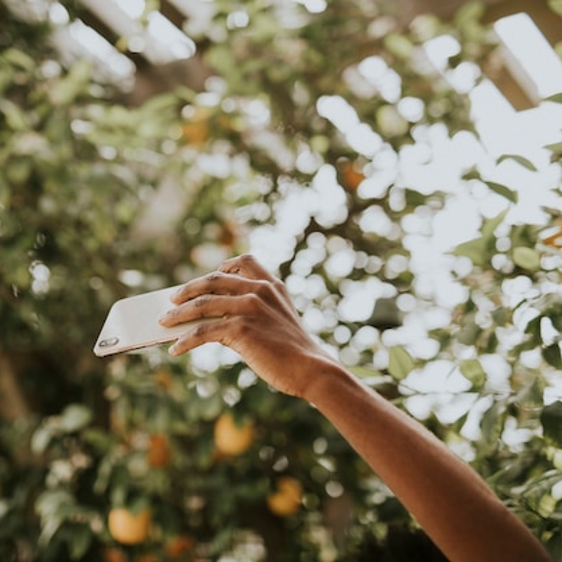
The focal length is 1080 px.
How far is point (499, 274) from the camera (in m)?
1.331
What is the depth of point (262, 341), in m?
0.998
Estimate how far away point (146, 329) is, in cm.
104.7
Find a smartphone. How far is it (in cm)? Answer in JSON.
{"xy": [139, 324], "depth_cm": 105.7}
